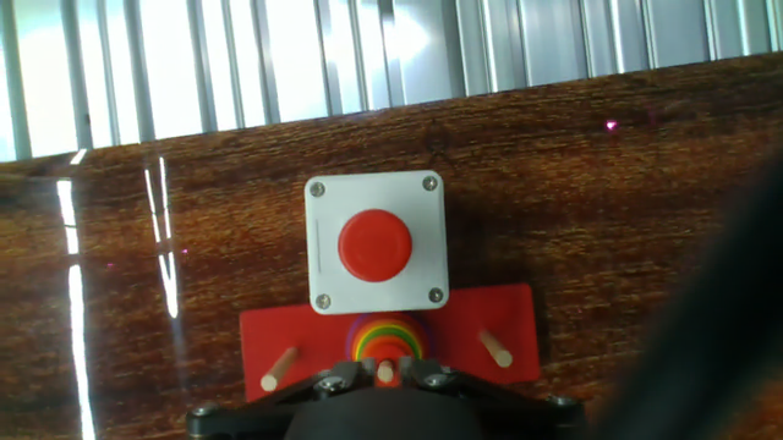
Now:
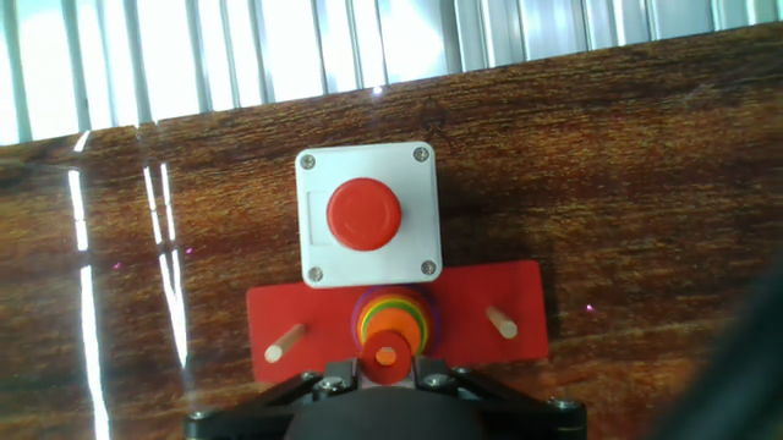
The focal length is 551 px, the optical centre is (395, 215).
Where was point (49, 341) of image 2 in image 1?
[46, 361]
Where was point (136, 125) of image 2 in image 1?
[138, 143]
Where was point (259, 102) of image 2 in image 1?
[263, 117]
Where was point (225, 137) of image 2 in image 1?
[229, 157]
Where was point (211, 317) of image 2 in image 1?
[212, 337]
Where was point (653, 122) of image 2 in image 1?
[651, 149]
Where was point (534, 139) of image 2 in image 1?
[535, 164]
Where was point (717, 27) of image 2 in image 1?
[714, 57]
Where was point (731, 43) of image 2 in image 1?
[726, 72]
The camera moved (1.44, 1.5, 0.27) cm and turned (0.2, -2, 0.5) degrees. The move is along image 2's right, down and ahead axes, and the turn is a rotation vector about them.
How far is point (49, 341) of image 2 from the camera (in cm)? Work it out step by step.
Same point in image 1: (46, 361)
Lens distortion: small
Corrected for the turn = (46, 361) rotated by (-0.2, 2, -0.5) degrees = (73, 363)
Parallax in x = 73 - 49 = 24 px
Pixels from centre = 73 - 395 = -322 px
Depth = (focal length * move right - pixels from centre * move ahead) / parallax = (551 * 1.44 - (-322) * 0.27) / 24 = (793.44 - (-86.94)) / 24 = 880.38 / 24 = 36.7 cm
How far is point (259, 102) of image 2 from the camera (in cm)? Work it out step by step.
Same point in image 1: (263, 117)
Lens distortion: small
Corrected for the turn = (263, 117) rotated by (-0.2, 2, -0.5) degrees = (282, 121)
Parallax in x = 282 - 259 = 23 px
Pixels from centre = 282 - 395 = -113 px
Depth = (focal length * move right - pixels from centre * move ahead) / parallax = (551 * 1.44 - (-113) * 0.27) / 23 = (793.44 - (-30.51)) / 23 = 823.95 / 23 = 35.8 cm
